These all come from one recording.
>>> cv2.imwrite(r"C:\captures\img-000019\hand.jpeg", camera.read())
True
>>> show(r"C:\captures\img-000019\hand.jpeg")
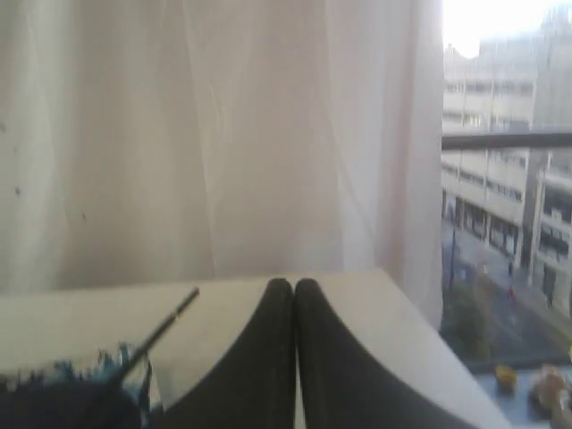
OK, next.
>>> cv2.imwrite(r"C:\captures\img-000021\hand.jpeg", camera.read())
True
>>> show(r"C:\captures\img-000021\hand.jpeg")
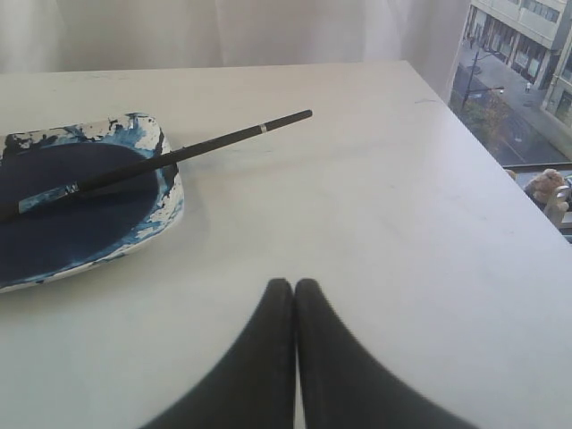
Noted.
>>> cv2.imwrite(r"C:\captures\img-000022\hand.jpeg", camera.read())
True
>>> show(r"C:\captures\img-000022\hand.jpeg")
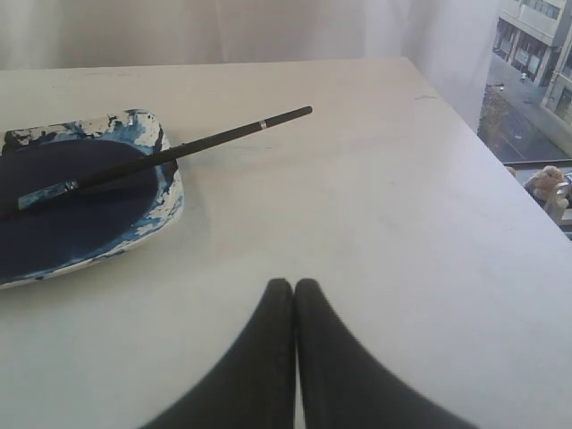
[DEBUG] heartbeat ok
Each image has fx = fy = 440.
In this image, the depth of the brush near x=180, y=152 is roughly 41.7 centimeters.
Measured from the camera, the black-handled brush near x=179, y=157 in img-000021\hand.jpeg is 41.7 centimeters away.
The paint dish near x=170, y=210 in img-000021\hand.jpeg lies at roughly 36.5 centimeters from the camera.
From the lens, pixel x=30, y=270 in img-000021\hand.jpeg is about 32.4 centimeters away.
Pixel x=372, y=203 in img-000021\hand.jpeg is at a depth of 40.5 centimeters.
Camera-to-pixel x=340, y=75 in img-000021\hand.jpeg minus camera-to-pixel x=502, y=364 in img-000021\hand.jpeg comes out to 39.6 centimeters.
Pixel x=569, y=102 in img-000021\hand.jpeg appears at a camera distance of 234.8 centimeters.
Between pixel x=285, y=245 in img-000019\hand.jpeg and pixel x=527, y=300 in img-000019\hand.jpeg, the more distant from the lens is pixel x=527, y=300 in img-000019\hand.jpeg.
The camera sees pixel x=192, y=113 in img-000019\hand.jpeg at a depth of 74.9 centimeters.
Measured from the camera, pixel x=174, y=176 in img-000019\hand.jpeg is 77.1 centimeters away.
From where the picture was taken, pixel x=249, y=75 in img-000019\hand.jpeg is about 74.0 centimeters away.
